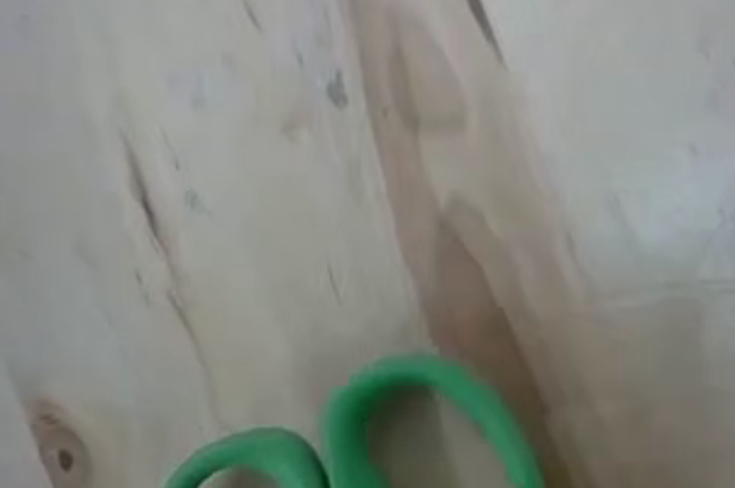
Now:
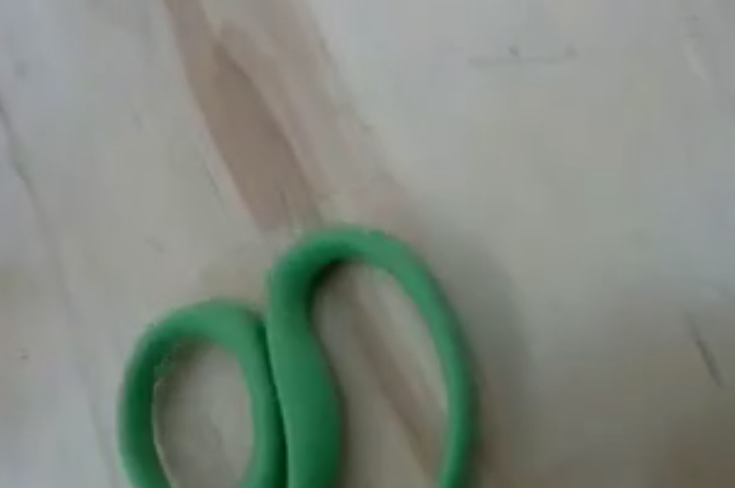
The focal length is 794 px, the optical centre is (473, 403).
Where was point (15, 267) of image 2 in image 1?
[167, 423]
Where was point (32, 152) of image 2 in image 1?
[199, 297]
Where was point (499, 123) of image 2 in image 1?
out of view
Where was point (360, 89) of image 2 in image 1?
[607, 295]
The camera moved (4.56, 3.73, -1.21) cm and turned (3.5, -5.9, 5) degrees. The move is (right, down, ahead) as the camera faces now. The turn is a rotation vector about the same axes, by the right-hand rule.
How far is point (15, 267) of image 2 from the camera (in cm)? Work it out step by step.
Match in image 1: (167, 423)
Lens distortion: small
Without the rotation = (167, 423) rotated by (-3.5, 5.9, -5) degrees = (261, 493)
Disparity in x = 261 − 15 = 246 px
Pixels from centre = 261 − 473 = -212 px
Depth = (focal length × move right − pixels from centre × move ahead) / disparity = (794 × 4.56 − (-212) × (-1.21)) / 246 = (3620.64 − 256.52) / 246 = 3364.12 / 246 = 13.7 cm
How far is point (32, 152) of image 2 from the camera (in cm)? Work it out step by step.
Match in image 1: (199, 297)
Lens distortion: small
Without the rotation = (199, 297) rotated by (-3.5, 5.9, -5) degrees = (283, 368)
Disparity in x = 283 − 32 = 251 px
Pixels from centre = 283 − 473 = -190 px
Depth = (focal length × move right − pixels from centre × move ahead) / disparity = (794 × 4.56 − (-190) × (-1.21)) / 251 = (3620.64 − 229.9) / 251 = 3390.74 / 251 = 13.5 cm
